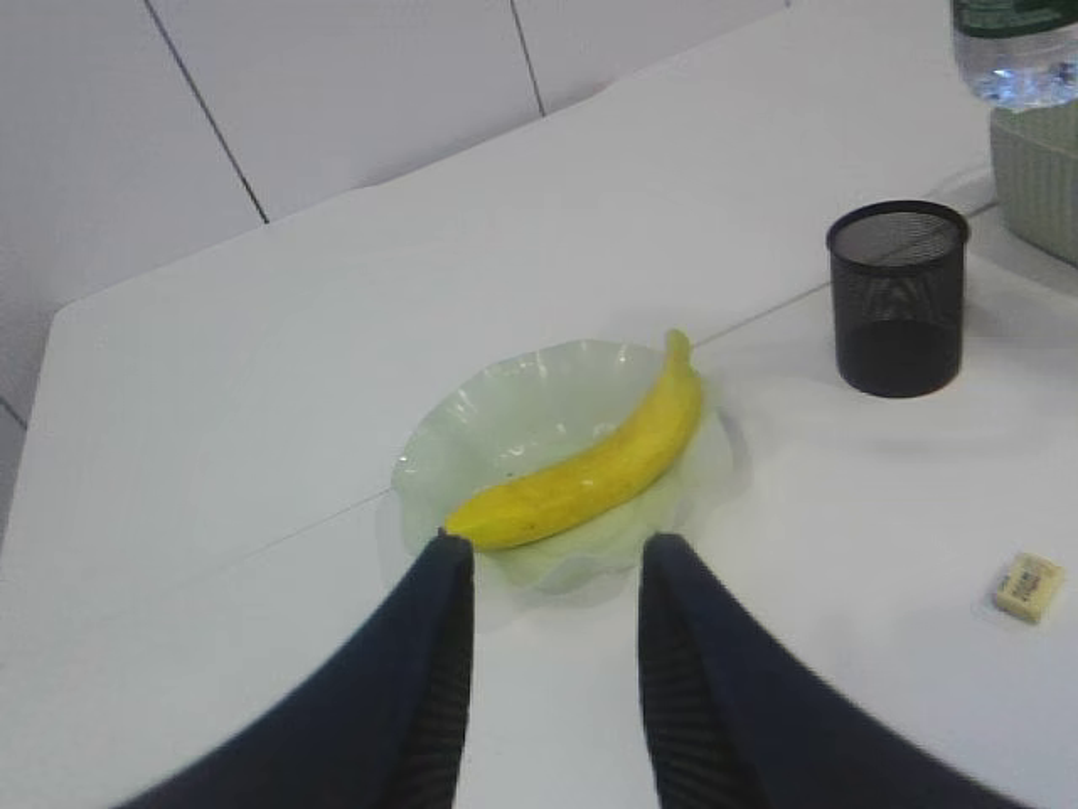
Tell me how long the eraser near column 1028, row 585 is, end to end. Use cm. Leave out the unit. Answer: 3.4
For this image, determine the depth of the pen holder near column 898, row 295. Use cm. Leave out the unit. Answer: 50.5
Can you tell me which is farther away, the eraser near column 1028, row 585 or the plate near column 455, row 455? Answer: plate
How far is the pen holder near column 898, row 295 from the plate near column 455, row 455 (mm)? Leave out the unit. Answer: 303
